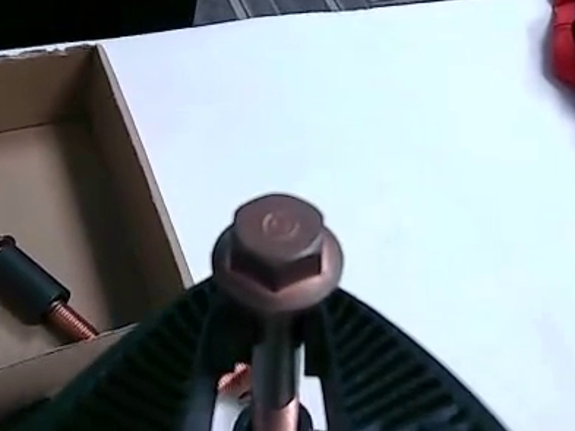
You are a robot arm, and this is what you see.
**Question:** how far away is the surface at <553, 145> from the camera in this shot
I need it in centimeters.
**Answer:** 43.5

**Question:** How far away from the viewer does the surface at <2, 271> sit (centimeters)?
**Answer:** 31.5

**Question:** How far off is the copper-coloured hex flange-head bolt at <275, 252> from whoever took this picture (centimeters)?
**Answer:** 11.6

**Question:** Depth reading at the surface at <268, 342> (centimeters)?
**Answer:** 12.7

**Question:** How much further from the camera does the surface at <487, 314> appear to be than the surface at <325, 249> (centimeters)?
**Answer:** 22.9

